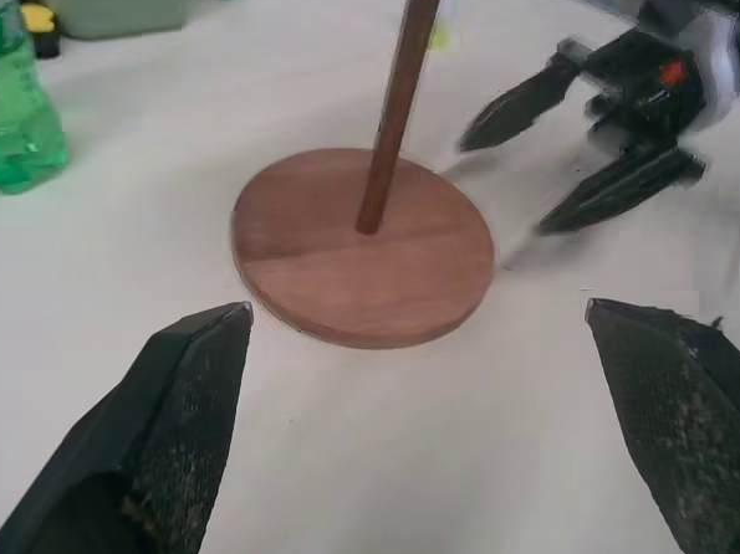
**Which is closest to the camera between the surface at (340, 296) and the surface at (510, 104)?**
surface at (340, 296)

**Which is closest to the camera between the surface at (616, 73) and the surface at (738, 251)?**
surface at (616, 73)

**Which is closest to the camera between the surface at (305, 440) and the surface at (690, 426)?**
surface at (690, 426)

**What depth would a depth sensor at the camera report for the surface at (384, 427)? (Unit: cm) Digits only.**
19.8

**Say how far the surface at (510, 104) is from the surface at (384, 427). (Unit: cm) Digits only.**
19.7

